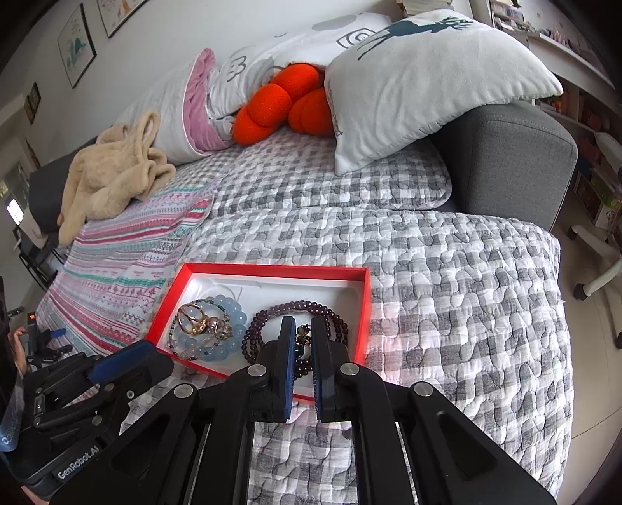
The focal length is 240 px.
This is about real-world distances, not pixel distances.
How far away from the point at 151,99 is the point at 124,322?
993 millimetres

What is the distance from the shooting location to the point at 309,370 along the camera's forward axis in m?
0.145

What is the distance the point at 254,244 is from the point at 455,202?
0.293 m

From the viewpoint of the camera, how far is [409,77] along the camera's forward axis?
0.225 metres

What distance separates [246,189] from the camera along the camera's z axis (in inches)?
17.47

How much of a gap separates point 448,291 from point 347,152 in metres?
0.268

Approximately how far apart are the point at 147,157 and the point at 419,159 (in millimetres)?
842

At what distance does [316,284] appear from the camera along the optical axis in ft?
0.597

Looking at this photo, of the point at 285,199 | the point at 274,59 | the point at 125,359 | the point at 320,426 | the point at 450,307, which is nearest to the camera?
the point at 125,359

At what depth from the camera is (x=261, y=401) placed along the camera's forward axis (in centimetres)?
6.8

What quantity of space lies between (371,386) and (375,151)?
35.2cm

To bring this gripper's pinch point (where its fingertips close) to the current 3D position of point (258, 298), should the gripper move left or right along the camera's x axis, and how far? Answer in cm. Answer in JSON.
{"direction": "left", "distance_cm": 4.0}

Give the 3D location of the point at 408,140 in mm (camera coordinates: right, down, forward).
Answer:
(155, -181, 296)

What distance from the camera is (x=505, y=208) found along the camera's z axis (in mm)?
240

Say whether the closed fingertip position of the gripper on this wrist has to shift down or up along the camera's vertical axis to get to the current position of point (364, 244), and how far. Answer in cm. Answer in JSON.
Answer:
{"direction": "up", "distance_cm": 5.6}

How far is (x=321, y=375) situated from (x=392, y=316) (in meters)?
0.136

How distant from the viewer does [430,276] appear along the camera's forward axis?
207 millimetres

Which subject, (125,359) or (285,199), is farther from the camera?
(285,199)

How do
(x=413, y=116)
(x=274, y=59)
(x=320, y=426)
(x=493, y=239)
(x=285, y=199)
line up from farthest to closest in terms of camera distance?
(x=274, y=59), (x=285, y=199), (x=413, y=116), (x=493, y=239), (x=320, y=426)

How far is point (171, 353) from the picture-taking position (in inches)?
6.48

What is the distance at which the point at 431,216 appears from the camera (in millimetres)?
262

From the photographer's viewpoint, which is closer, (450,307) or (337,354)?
(337,354)

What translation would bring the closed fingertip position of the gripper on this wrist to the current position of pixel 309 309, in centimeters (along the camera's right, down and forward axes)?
(0.3, -0.3, 4.2)

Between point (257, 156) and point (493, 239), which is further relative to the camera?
point (257, 156)

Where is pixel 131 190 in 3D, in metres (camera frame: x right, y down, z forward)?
(-0.545, -0.228, 0.586)

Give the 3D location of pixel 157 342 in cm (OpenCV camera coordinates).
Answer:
(-13.7, 7.4, 18.3)

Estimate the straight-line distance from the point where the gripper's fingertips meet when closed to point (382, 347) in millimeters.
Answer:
86
